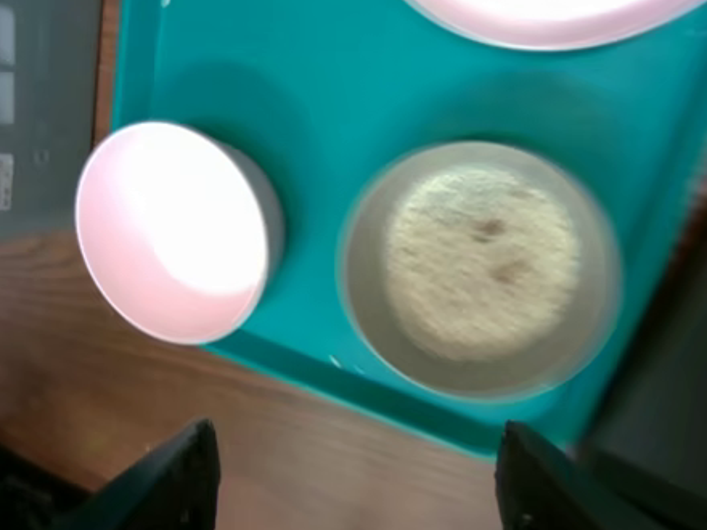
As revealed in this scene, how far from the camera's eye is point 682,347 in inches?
10.05

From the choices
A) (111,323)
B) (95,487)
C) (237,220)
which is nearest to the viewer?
(237,220)

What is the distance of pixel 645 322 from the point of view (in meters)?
0.253

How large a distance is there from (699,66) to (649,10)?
1.41 inches

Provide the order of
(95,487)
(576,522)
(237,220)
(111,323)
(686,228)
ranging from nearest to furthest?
(576,522), (686,228), (237,220), (111,323), (95,487)

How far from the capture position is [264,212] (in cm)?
26.3

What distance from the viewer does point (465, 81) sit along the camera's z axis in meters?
0.255

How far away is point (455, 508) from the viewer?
1.069ft

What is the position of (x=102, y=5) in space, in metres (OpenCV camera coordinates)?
(-0.151, -0.156, 0.308)

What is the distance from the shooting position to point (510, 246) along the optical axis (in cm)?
25.8

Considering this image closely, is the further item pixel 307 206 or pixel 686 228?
pixel 307 206

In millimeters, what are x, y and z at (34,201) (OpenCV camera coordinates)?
(-193, -39, 314)

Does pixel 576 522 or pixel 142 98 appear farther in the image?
pixel 142 98

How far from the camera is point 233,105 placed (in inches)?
11.68

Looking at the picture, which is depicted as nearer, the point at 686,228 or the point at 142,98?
the point at 686,228

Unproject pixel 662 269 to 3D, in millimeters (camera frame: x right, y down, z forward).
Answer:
(148, 2, 247)

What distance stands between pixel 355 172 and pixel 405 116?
4.0cm

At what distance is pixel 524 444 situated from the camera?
0.266 ft

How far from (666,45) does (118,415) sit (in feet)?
1.363

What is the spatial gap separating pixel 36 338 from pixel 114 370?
0.243 ft

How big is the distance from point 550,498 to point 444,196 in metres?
0.207

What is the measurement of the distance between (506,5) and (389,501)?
0.968 feet

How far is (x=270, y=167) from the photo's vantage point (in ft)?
0.983
